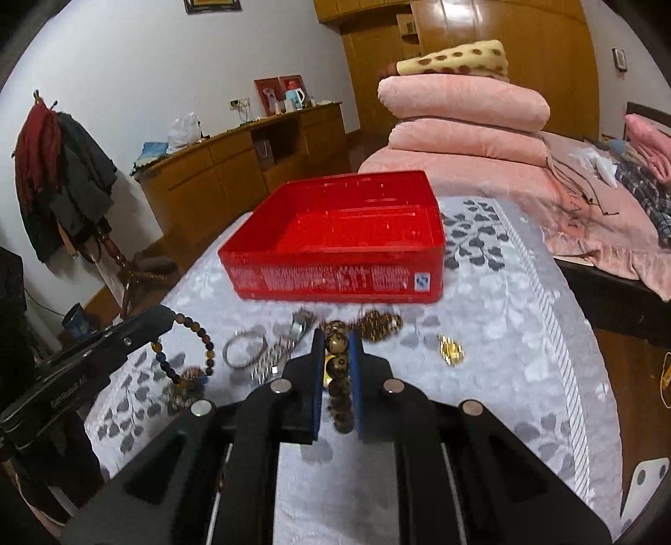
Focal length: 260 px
<question>Camera-wise, the spot at pixel 424,296 or the spot at pixel 281,72, which is closer?</question>
<answer>spot at pixel 424,296</answer>
<question>Camera-wise, the spot at pixel 218,213 or the spot at pixel 285,102, which is closer?</question>
<answer>spot at pixel 218,213</answer>
<question>Camera-wise, the spot at pixel 325,419 or the spot at pixel 477,187, which is closer?</question>
<answer>spot at pixel 325,419</answer>
<question>What depth does the camera see the spot at pixel 313,134 at? In m, please.</question>
<answer>2.21</answer>
<question>Can you measure the spot at pixel 424,296 to the spot at pixel 325,419? In m, please.</question>
<answer>0.15</answer>
